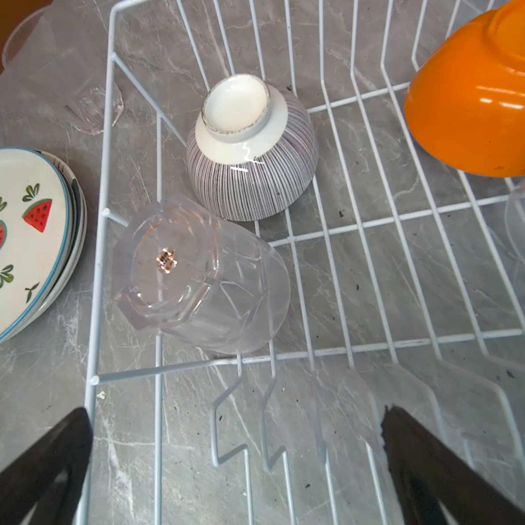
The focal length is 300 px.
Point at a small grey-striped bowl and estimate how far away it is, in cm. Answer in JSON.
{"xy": [244, 190], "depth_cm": 22.0}
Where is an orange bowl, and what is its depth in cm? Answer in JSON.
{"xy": [510, 92], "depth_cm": 17.4}
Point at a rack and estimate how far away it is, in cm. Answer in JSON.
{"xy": [519, 348], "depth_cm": 19.3}
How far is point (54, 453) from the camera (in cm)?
7.6
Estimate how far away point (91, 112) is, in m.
0.363
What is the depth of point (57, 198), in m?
0.285
